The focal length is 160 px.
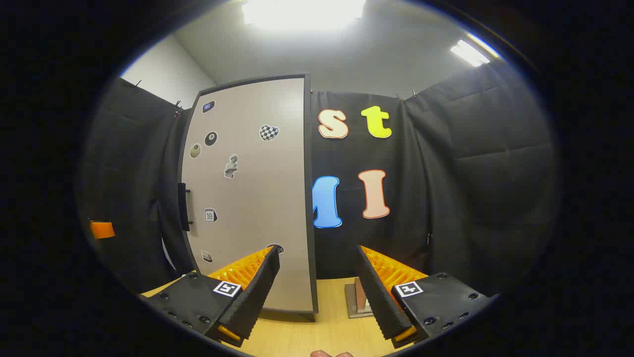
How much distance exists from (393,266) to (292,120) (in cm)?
35.7

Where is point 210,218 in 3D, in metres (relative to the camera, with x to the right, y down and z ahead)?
(-0.272, 0.103, 0.324)

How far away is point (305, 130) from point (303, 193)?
0.16 m

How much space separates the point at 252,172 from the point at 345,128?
782 mm

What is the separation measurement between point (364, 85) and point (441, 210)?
1.78m

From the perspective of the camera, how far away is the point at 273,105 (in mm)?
340

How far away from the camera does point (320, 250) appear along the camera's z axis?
36.09 inches

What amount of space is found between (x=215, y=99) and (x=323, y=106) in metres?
0.79

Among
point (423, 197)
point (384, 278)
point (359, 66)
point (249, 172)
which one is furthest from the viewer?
point (359, 66)

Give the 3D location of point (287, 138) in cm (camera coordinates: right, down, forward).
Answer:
(-6.8, -11.2, 33.5)

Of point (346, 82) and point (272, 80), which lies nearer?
point (272, 80)

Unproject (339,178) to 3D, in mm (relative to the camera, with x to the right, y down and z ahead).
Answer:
(130, -28, 928)

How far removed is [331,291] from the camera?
0.56 metres

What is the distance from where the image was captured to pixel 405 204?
814 millimetres

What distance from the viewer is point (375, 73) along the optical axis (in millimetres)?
1487

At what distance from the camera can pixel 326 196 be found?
3.055ft

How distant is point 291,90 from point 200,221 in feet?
1.51

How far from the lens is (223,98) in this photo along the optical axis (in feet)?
1.12

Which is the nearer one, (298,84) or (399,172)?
(298,84)

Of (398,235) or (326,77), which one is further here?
(326,77)

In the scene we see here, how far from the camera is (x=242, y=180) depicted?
33.2 centimetres

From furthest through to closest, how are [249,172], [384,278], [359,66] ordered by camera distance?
[359,66] > [249,172] > [384,278]

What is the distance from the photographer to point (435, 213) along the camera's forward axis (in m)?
0.70
